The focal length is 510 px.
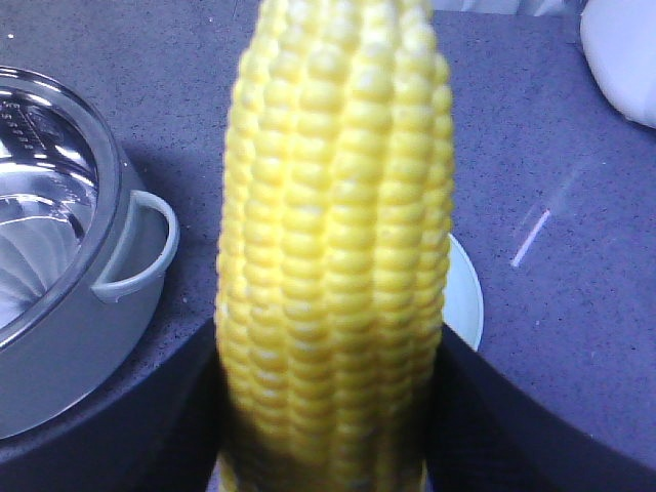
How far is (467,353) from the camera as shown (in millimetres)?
97

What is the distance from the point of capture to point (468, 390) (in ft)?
0.279

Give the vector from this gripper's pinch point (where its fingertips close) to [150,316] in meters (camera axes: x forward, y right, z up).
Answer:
(0.261, -0.131, -0.036)

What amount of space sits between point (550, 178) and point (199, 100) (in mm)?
367

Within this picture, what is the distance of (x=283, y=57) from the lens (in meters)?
0.084

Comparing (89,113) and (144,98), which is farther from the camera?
(144,98)

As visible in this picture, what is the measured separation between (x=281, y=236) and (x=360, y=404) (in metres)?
0.033

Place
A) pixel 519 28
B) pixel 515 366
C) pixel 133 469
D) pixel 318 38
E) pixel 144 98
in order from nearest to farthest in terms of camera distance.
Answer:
pixel 133 469, pixel 318 38, pixel 515 366, pixel 144 98, pixel 519 28

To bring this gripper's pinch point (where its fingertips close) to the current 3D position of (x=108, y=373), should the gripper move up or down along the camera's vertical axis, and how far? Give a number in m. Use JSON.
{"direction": "down", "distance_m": 0.073}

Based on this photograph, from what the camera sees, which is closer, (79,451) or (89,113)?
(79,451)

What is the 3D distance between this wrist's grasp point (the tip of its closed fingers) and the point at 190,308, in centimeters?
32.2

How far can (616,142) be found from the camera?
51.2 centimetres

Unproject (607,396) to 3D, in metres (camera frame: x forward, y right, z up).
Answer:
(0.384, 0.212, -0.127)

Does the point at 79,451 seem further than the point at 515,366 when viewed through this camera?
No

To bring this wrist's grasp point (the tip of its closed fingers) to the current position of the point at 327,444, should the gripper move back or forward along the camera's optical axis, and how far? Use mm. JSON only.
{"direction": "back", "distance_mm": 29}

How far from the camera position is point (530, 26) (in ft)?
2.001

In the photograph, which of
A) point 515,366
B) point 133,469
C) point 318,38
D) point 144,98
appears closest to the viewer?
point 133,469

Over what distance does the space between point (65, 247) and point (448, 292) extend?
12.39 inches

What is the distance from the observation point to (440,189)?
0.294ft

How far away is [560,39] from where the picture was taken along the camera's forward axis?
0.595 m

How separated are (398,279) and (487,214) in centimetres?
40.6

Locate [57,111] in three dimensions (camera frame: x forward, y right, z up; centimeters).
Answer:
(37.0, -19.2, 8.4)

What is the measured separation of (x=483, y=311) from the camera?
0.398 metres

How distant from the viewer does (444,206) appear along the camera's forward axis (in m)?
0.092

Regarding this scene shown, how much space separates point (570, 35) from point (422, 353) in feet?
2.040

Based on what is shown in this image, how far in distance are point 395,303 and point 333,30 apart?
0.153ft

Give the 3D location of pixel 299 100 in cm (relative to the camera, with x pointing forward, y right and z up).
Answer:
(8.2, -0.4, 2.1)
